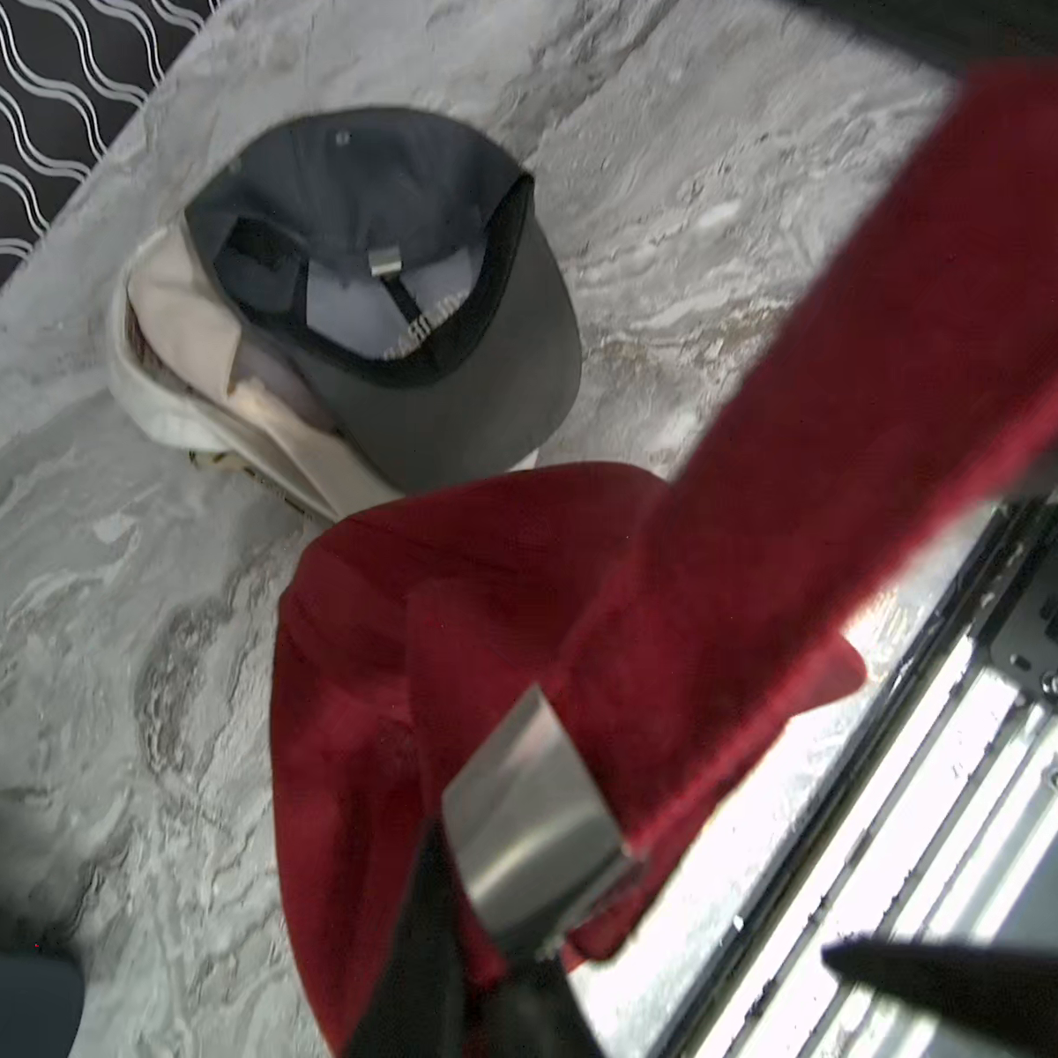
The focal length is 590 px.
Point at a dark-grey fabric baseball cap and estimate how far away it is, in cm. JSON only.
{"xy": [369, 244], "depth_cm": 39.4}
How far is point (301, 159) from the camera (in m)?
0.35
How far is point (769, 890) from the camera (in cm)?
34.9
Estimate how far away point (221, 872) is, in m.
0.39
